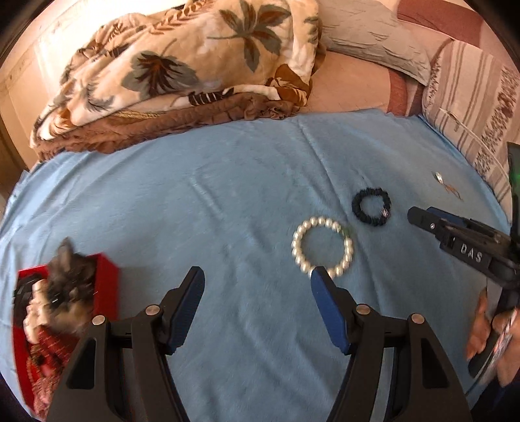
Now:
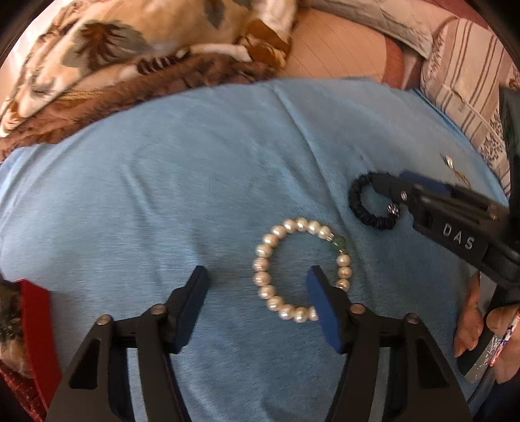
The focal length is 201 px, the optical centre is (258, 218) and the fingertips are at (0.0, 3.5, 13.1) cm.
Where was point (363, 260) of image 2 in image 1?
[362, 245]
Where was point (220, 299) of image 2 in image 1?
[270, 264]
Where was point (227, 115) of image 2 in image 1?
[266, 145]
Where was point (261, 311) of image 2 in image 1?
[296, 271]
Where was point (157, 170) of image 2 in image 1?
[219, 183]
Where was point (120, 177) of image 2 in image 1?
[189, 186]
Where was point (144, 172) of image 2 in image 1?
[210, 184]
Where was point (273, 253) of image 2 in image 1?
[303, 237]
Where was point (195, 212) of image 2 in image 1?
[252, 211]
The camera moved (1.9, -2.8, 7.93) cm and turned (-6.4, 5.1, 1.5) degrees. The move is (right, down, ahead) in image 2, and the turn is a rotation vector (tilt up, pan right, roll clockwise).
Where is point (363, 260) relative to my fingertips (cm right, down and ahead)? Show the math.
In image 1: (362, 245)
Lens distortion: noticeable, but triangulation still works here
Without the rotation = (362, 245) rotated by (6.4, -5.1, -1.5) degrees = (340, 219)
Disparity in y = 219 − 260 = -41 px
Pixels from centre = 219 − 218 = 1 px
Depth = (focal length × move down − pixels from centre × move ahead) / disparity = (201 × (-2.8) − 1 × 7.93) / (-41) = (-562.8 − 7.93) / (-41) = -570.73 / (-41) = 13.9 cm
Right of the camera ≈ 8.2 cm
Down from the camera ≈ 3.3 cm
Offset = (right, down, depth) − fingertips = (8.2, 3.3, 13.9) − (0.0, 3.5, 13.1) = (8.2, -0.2, 0.8) cm
Would closing now pinch that exact spot? no
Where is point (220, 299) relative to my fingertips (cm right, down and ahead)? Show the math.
In image 1: (270, 264)
Lens distortion: too large to triangulate
Depth ≈ 11.8 cm
Right of the camera ≈ -2.4 cm
Down from the camera ≈ 5.1 cm
Offset = (right, down, depth) − fingertips = (-2.4, 5.1, 11.8) − (0.0, 3.5, 13.1) = (-2.4, 1.6, -1.3) cm
Would closing now pinch that exact spot? maybe
